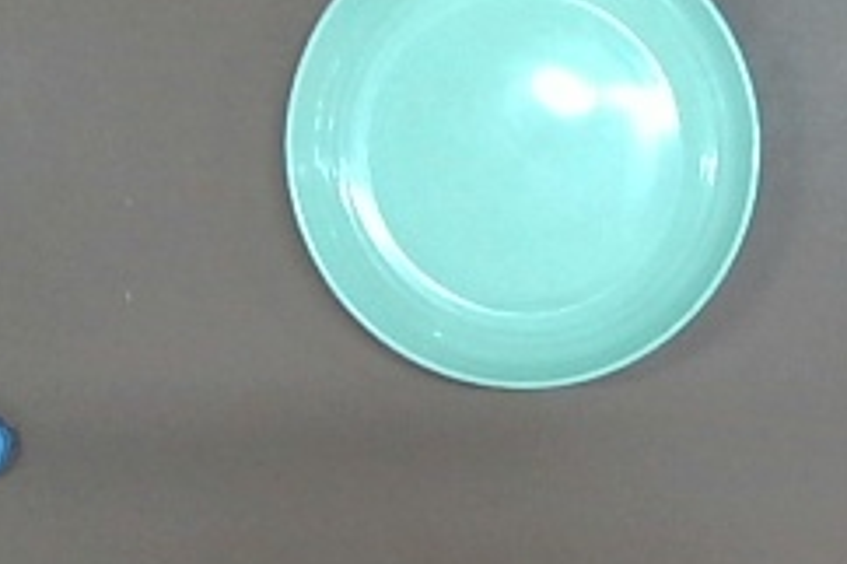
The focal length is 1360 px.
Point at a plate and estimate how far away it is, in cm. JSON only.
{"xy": [523, 124], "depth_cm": 58.5}
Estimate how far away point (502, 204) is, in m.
0.591
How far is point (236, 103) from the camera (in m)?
0.591
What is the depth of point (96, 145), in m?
0.596
